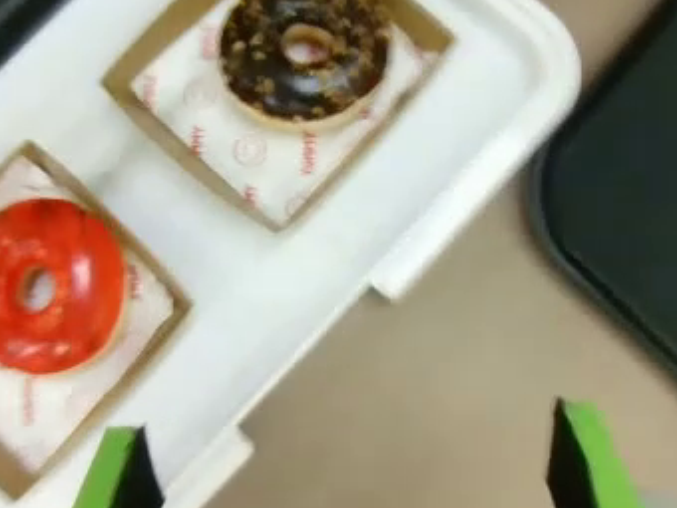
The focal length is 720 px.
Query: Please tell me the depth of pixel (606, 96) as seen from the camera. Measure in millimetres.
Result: roughly 398 millimetres
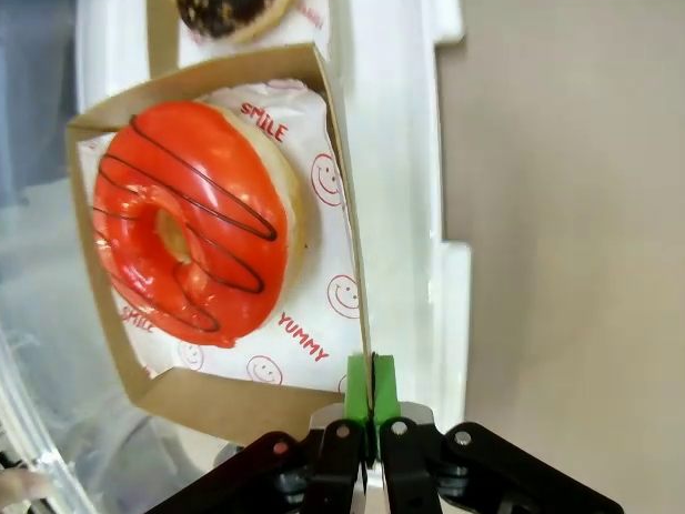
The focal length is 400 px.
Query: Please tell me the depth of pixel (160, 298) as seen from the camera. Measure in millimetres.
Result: roughly 136 millimetres
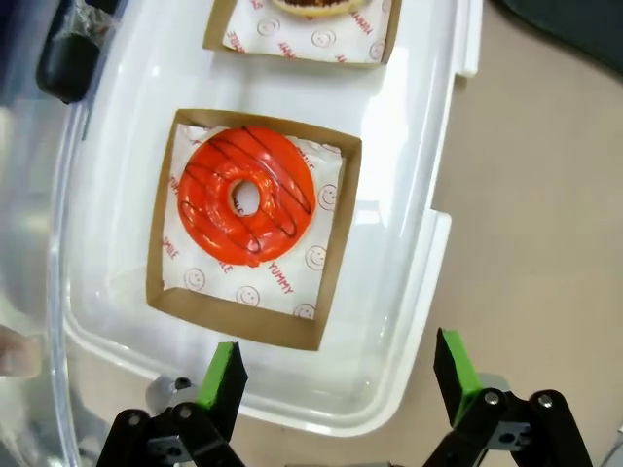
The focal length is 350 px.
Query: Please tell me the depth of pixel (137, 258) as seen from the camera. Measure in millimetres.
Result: roughly 273 millimetres
